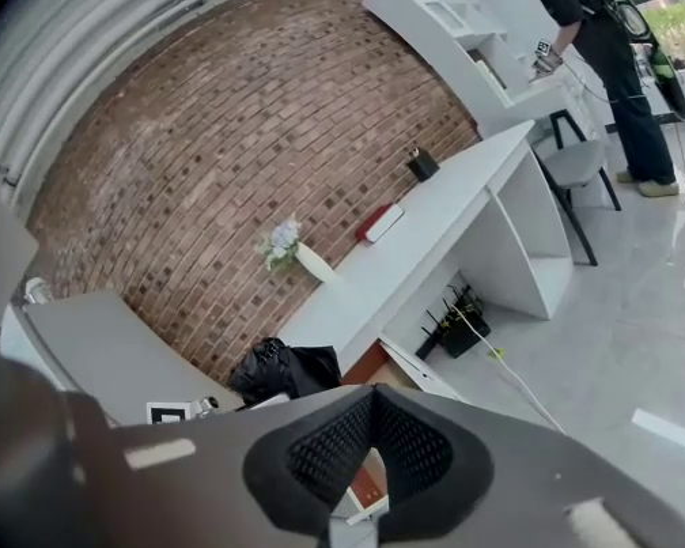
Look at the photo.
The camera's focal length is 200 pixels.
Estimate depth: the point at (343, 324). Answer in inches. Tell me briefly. 18.8 inches from the camera.
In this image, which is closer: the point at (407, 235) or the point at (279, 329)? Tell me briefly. Going with the point at (407, 235).
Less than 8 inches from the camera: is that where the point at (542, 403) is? no
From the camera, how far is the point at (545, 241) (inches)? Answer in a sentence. I'd say 28.0 inches.
